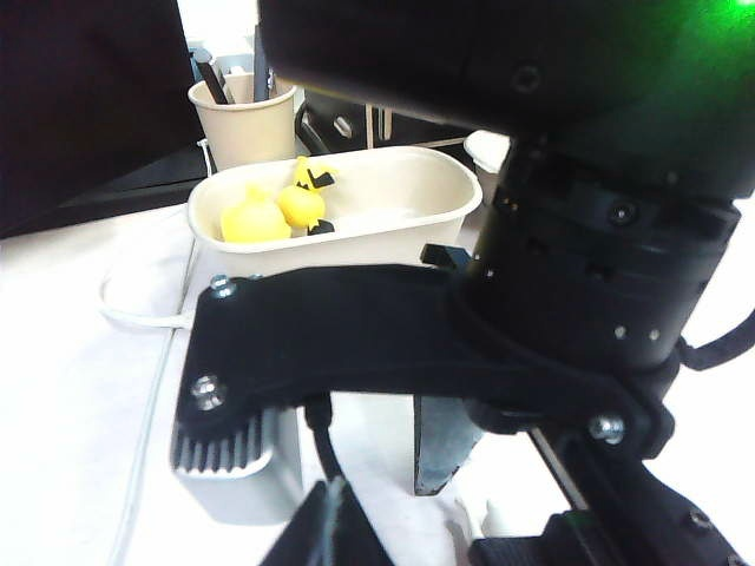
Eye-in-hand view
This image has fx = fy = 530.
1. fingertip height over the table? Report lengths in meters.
0.122 m
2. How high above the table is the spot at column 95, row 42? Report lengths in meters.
0.132 m
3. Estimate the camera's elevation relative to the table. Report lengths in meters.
0.209 m
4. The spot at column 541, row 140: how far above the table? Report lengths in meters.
0.163 m
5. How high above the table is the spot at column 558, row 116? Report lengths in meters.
0.170 m
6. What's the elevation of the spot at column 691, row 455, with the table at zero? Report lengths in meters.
0.000 m
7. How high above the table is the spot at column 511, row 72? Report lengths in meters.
0.179 m
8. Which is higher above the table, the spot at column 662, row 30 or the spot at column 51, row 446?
the spot at column 662, row 30
